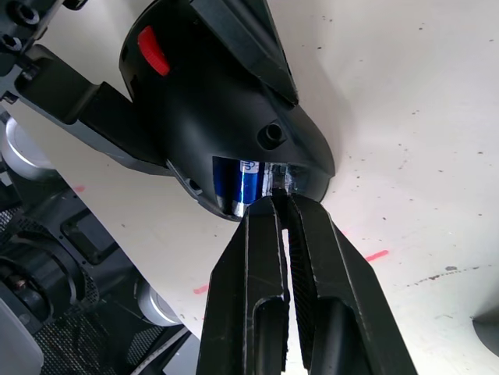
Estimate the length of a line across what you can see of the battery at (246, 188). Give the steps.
Real span ~ 1.0 cm
Opposite edges: (235, 187), (260, 191)
Apparent span = sqrt((260 - 235)**2 + (191 - 187)**2) = 25 px
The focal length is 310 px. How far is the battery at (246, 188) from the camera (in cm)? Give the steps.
Depth = focal length * real span / apparent span = 310 * 1.0 / 25 = 12.4 cm
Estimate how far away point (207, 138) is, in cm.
11.0
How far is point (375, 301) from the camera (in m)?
0.060
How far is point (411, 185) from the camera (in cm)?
12.7
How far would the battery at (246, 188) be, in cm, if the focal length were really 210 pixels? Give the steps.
Depth = focal length * real span / apparent span = 210 * 1.0 / 25 = 8.4 cm
